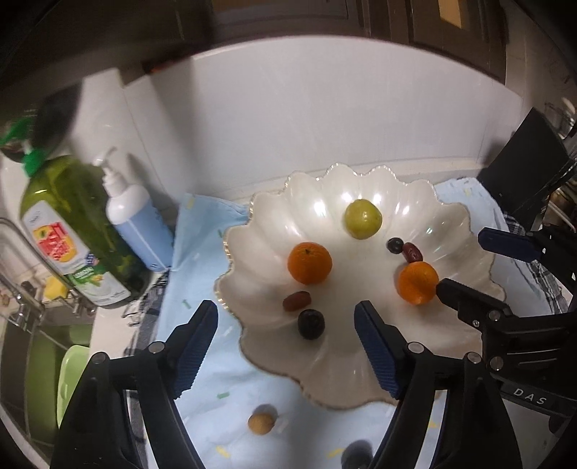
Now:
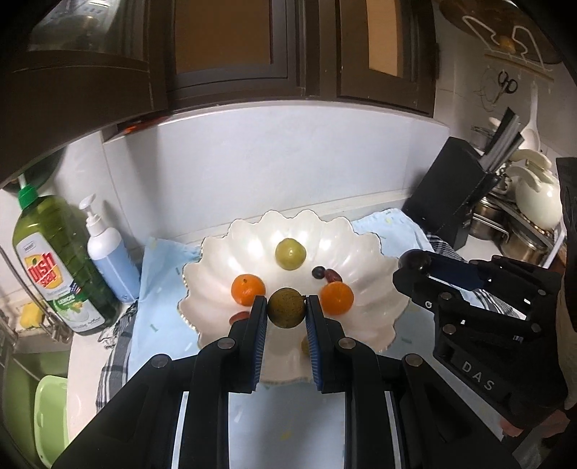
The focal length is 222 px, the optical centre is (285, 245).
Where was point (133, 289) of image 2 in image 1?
[164, 256]
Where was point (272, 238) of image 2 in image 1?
[340, 198]
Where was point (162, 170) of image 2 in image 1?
[199, 112]
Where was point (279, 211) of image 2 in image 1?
[348, 165]
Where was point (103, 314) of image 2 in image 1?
[128, 287]
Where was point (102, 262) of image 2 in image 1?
[124, 226]
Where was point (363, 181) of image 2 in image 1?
[441, 141]
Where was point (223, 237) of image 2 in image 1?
[279, 193]
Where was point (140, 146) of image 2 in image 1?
[170, 87]
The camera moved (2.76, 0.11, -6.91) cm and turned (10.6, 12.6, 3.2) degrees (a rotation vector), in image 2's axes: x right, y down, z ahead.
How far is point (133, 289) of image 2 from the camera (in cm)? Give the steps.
Match in image 1: (164, 256)
Lens distortion: too large to triangulate
Depth ≈ 28.6 cm
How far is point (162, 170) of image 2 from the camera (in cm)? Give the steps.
Match in image 1: (199, 112)
Lens distortion: too large to triangulate
Depth ≈ 27.4 cm
